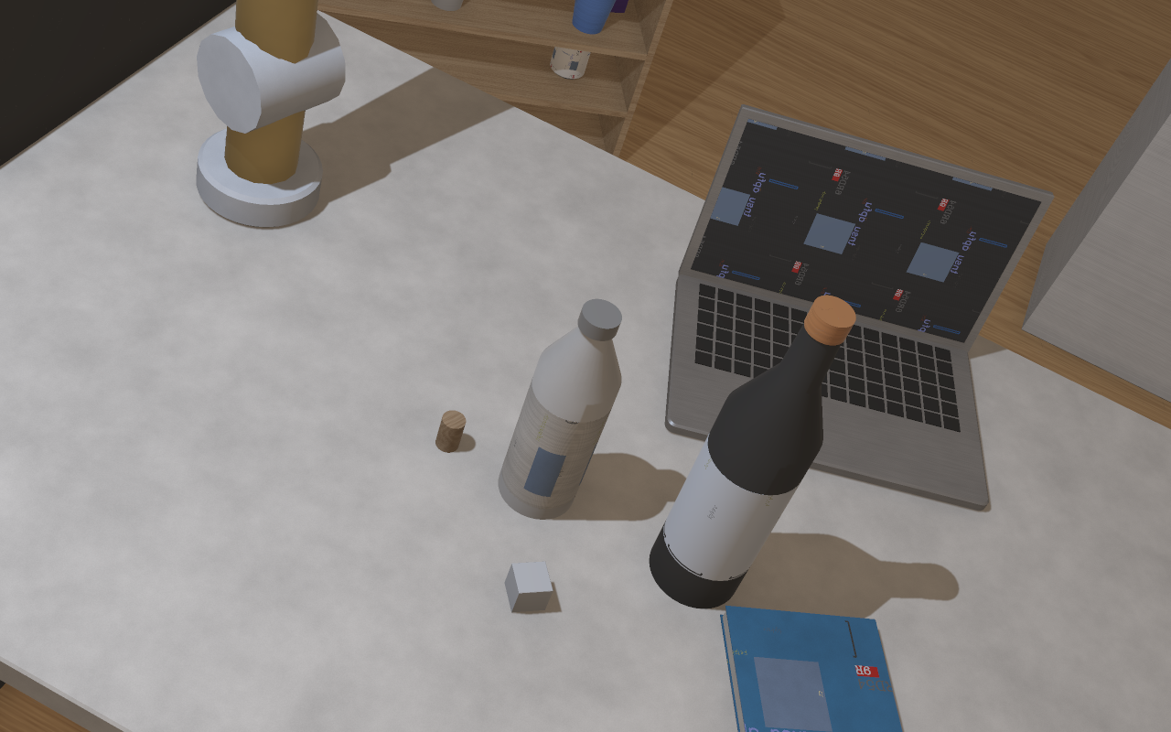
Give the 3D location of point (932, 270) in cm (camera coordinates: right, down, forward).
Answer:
(33.6, -9.3, 132.3)

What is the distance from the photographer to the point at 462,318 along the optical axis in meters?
1.239

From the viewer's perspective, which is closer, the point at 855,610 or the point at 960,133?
the point at 855,610

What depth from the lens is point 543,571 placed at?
1039 millimetres

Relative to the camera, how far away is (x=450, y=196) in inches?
53.21

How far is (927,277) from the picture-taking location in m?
1.328

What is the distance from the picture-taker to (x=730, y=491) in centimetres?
98.8

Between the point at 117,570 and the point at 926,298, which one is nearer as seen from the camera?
the point at 117,570

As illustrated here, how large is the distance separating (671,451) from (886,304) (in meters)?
0.303

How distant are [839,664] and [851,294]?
41.6cm

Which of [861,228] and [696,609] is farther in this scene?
[861,228]

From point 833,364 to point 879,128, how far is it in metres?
2.067

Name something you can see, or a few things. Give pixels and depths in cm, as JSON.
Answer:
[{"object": "cube", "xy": [528, 586], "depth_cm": 102.6}, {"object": "laptop", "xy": [871, 254], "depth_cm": 131.6}]

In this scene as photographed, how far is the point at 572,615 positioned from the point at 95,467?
37.8 centimetres

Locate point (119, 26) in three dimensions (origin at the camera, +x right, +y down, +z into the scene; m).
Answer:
(-0.441, -0.321, 1.291)

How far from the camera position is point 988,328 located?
111.31 inches

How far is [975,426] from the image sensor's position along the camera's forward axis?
1302mm

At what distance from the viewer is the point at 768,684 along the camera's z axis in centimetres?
103.7
